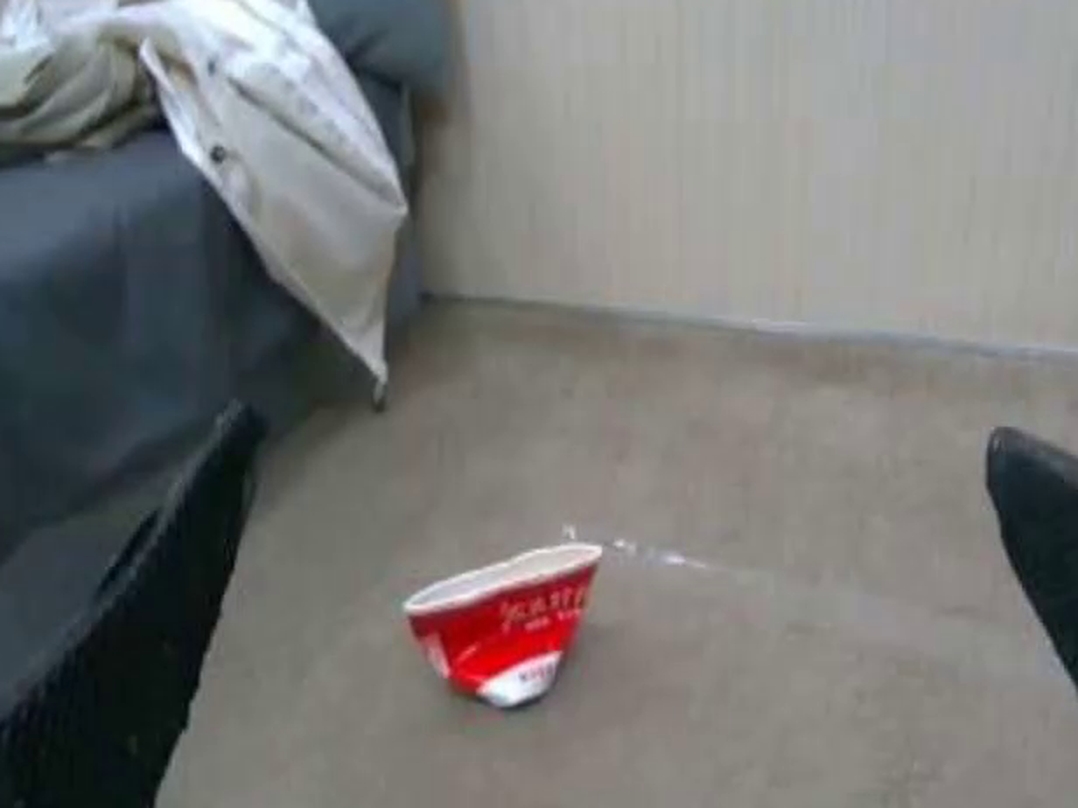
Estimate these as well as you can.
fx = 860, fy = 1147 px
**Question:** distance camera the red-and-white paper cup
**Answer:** About 0.685 m

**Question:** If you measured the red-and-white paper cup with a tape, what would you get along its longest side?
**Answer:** About 0.132 m

